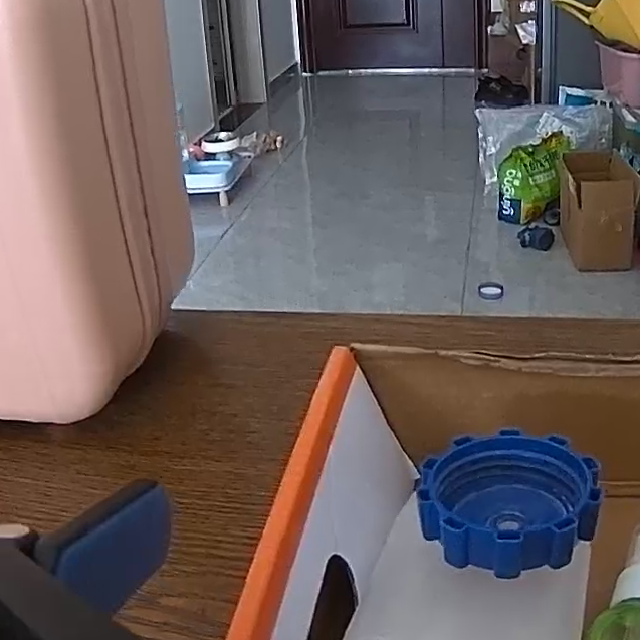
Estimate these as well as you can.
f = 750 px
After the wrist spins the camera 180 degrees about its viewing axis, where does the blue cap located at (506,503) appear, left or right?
Left.

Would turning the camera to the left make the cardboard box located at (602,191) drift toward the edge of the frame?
Yes.

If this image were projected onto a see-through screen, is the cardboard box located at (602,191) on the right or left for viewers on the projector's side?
Right.

